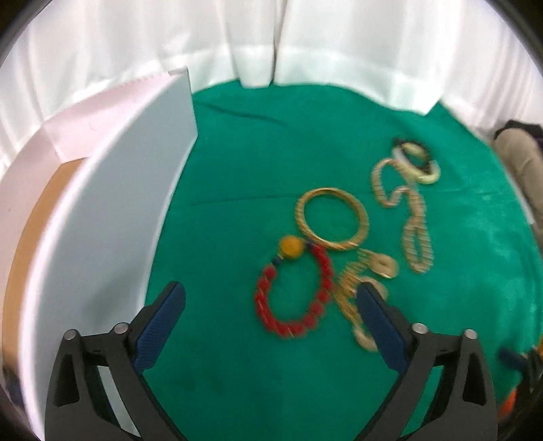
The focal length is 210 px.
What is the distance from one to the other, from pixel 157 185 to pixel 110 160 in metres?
0.069

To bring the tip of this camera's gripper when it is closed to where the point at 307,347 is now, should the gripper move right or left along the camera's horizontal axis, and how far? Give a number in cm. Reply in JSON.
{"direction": "right", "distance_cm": 2.6}

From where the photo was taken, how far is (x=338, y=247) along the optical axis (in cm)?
16.8

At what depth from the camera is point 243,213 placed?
0.616ft

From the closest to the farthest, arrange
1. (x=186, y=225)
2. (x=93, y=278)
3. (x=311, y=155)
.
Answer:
1. (x=93, y=278)
2. (x=186, y=225)
3. (x=311, y=155)

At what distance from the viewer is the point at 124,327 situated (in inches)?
2.44

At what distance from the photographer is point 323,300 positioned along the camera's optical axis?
0.473 feet

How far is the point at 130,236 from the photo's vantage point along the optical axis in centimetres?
12.4

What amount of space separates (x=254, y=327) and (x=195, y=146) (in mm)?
223

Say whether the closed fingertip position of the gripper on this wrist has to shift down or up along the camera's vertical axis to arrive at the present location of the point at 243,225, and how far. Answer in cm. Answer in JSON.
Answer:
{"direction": "up", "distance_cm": 3.5}

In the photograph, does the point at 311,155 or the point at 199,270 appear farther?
the point at 311,155

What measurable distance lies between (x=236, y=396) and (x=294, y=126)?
31.0cm

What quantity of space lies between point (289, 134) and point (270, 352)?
25.1cm

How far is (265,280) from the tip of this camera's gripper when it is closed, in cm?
2.0

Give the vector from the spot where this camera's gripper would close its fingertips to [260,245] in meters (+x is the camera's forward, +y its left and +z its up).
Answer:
(0.040, 0.008, 0.019)

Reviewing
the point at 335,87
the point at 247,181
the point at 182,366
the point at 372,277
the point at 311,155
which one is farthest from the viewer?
the point at 335,87

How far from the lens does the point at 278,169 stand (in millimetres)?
222

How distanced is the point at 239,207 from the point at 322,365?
0.493ft

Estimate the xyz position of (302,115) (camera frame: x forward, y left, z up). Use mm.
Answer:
(294, -51, 174)

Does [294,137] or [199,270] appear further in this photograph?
[294,137]

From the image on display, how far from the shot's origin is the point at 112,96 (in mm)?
172

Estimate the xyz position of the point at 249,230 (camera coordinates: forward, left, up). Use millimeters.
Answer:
(178, 17, -3)

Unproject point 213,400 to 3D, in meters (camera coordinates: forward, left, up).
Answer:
(0.102, 0.038, -0.118)

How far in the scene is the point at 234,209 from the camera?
0.190 meters

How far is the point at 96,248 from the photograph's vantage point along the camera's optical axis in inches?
3.42

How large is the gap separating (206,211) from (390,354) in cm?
17.7

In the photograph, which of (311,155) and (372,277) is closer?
(372,277)
